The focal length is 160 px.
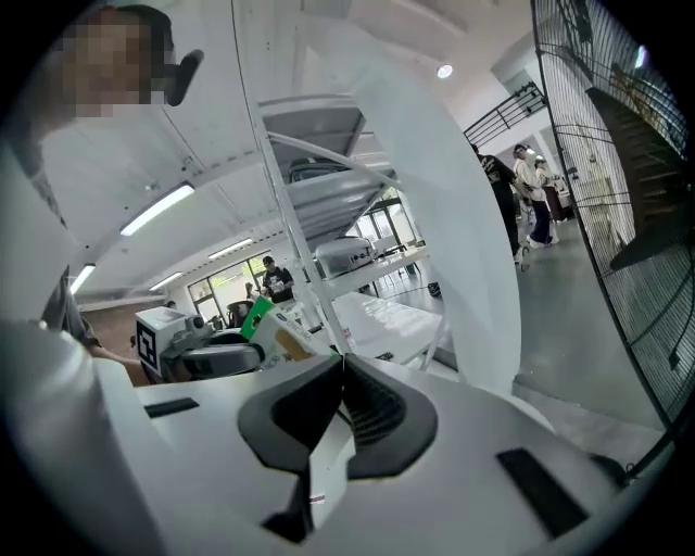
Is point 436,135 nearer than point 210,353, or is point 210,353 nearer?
point 210,353

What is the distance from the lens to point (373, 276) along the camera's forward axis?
607mm

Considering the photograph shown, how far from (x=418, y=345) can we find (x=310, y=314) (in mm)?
1916

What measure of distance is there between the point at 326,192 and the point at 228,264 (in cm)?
485.2

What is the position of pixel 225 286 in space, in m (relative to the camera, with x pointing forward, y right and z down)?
(4.139, -3.610, 0.336)

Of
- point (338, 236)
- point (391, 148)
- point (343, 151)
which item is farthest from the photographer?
point (338, 236)

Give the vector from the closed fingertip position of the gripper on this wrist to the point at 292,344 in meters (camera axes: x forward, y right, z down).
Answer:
(0.056, -0.053, 0.022)

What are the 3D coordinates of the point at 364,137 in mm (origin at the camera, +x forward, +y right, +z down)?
(2981, 346, -3026)

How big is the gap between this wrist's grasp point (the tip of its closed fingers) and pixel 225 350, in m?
0.142

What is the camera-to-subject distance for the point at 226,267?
13.623 ft

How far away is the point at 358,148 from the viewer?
3.313 meters

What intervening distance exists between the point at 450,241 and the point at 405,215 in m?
4.844

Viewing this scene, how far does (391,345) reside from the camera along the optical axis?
79.0cm

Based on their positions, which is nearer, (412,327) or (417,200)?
(417,200)

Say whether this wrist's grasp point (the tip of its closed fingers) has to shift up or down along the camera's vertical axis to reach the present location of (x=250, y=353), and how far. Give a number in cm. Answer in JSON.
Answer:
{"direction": "down", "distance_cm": 3.5}

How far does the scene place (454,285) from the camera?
53.8cm

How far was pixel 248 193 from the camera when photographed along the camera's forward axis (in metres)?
2.427

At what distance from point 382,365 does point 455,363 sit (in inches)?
45.58

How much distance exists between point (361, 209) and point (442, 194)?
2.594ft

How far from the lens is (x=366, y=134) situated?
2.874 m

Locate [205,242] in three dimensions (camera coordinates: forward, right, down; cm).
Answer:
(303.1, -328.0, -73.5)

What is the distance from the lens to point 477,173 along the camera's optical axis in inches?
16.96

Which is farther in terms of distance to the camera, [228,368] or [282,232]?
[282,232]

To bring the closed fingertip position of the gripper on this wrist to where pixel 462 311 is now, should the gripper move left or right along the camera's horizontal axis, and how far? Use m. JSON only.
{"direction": "right", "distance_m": 0.435}

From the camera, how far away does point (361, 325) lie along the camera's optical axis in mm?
1179

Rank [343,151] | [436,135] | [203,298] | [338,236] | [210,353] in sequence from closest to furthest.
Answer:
[210,353] → [436,135] → [343,151] → [338,236] → [203,298]

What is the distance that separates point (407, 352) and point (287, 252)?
4.491 m
